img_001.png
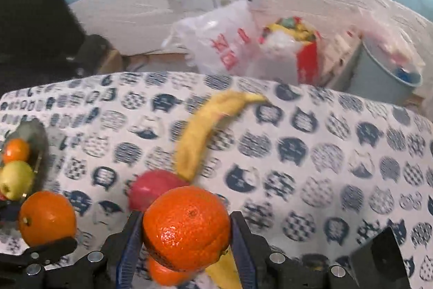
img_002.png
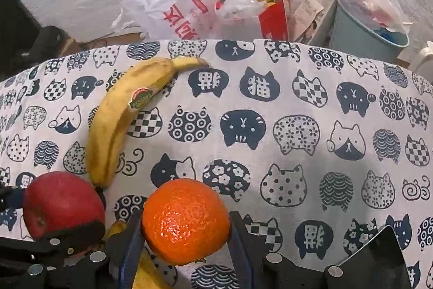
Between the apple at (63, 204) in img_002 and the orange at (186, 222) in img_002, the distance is 10 centimetres.
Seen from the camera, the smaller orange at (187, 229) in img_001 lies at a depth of 10 centimetres.
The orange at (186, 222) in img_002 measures 4 centimetres across.
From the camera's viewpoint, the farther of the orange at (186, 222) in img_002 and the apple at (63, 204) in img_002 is the apple.
